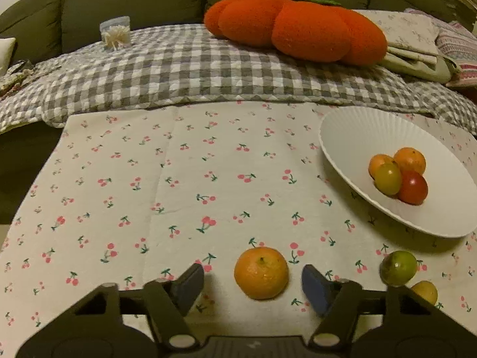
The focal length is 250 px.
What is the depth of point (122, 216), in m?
0.200
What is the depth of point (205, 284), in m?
0.169
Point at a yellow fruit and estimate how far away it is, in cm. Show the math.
Location: (261, 268)
Endpoints: (234, 276), (288, 269)
Span in pixels = sqrt((288 - 234)^2 + (276 - 269)^2) = 54 px
Real span: about 3.6 cm
Depth = focal length * real span / span in pixels = 250 * 3.6 / 54 = 16.7 cm
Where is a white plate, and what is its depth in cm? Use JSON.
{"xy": [353, 134], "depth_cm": 26.7}
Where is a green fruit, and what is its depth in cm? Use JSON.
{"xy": [398, 266], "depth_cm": 16.1}
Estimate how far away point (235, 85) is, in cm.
32.5
